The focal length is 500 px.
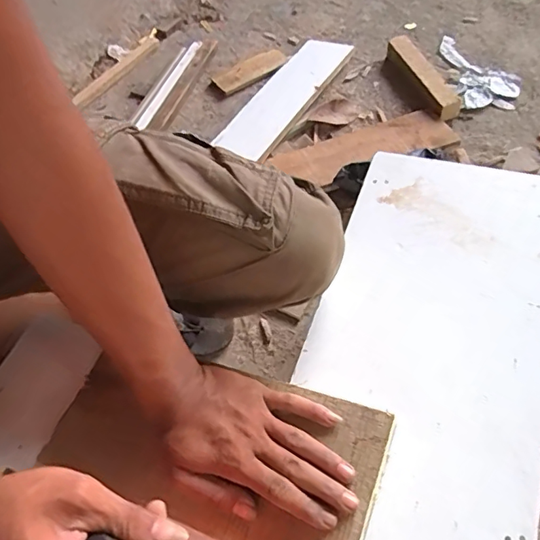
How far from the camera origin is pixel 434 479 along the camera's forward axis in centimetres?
39.7

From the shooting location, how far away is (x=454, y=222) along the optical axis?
0.514 metres

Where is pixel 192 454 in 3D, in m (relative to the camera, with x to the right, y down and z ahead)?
(-0.058, 0.140, 0.385)

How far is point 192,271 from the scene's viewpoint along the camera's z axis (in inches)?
16.95

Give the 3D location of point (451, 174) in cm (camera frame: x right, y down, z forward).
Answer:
(20.6, -10.8, 55.6)

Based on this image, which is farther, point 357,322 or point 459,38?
point 459,38

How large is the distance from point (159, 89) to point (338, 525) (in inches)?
39.72

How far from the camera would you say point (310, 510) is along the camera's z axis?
1.175 ft

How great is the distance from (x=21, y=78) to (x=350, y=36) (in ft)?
3.419

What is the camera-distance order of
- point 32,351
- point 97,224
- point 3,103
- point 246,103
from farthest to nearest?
point 246,103
point 32,351
point 97,224
point 3,103

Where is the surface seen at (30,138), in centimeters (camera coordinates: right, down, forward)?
(-11.4, -6.3, 25.0)

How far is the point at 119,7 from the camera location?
1252 mm

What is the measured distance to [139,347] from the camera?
359mm

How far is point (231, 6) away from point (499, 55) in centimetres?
65.4

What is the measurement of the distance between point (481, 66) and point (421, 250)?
0.708 m

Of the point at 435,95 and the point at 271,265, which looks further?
the point at 435,95

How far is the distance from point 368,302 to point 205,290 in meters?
0.159

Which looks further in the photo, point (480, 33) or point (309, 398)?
point (480, 33)

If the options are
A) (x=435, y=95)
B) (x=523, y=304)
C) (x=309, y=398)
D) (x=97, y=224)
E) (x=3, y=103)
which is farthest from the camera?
(x=435, y=95)

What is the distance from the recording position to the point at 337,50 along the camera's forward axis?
1085 millimetres

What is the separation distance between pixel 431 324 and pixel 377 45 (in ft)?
2.760

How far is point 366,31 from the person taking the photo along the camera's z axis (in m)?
1.148

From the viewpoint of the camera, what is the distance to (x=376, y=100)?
40.38 inches
